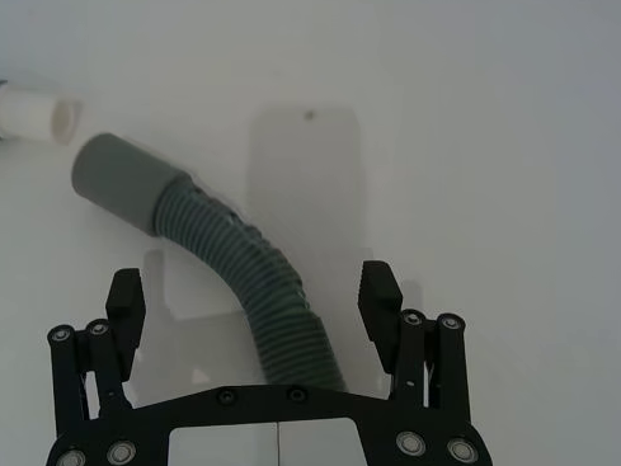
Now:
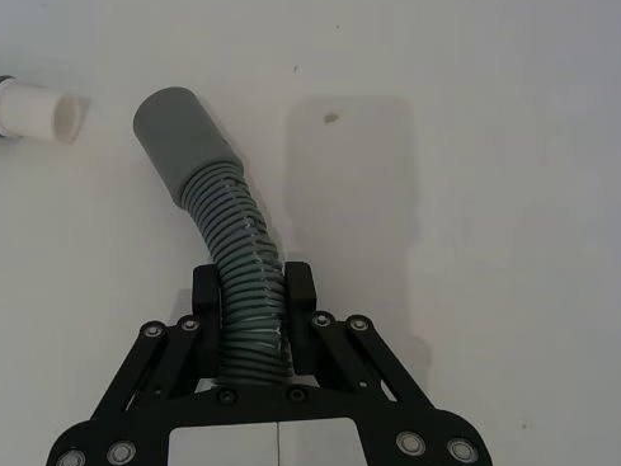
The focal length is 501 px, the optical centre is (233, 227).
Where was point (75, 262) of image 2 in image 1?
[77, 253]
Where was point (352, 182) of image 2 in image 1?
[325, 176]
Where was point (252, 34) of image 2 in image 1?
[231, 45]
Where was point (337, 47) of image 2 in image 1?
[308, 57]
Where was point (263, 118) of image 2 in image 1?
[245, 121]
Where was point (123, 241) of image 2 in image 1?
[122, 233]
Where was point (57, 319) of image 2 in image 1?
[63, 305]
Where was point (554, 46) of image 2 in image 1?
[492, 58]
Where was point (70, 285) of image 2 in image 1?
[73, 274]
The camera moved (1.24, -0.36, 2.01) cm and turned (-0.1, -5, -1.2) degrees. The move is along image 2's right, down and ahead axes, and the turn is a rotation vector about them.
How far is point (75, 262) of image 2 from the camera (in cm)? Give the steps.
In image 1: (77, 253)
Lens distortion: small
Without the rotation = (77, 253) rotated by (0.1, 5, 1.2) degrees = (123, 249)
Parallax in x = 123 − 75 = 48 px
Pixels from centre = 123 − 233 = -110 px
Depth = (focal length × move right − pixels from centre × move ahead) / parallax = (501 × 1.24 − (-110) × 2.01) / 48 = (621.24 − (-221.1)) / 48 = 842.34 / 48 = 17.5 cm
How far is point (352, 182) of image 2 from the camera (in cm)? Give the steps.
In image 1: (325, 176)
Lens distortion: small
Without the rotation = (325, 176) rotated by (0.1, 5, 1.2) degrees = (372, 177)
Parallax in x = 372 − 352 = 20 px
Pixels from centre = 372 − 233 = 139 px
Depth = (focal length × move right − pixels from centre × move ahead) / parallax = (501 × 1.24 − 139 × 2.01) / 20 = (621.24 − 279.39) / 20 = 341.85 / 20 = 17.1 cm
